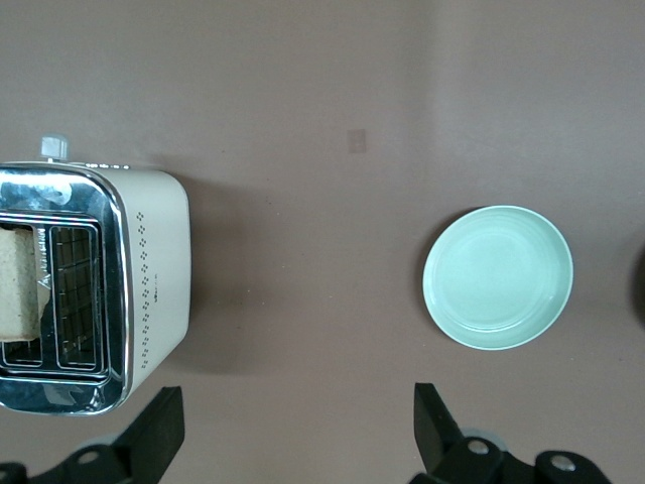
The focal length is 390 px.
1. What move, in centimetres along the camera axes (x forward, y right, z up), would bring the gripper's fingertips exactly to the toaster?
19.9, -20.6, 3.1
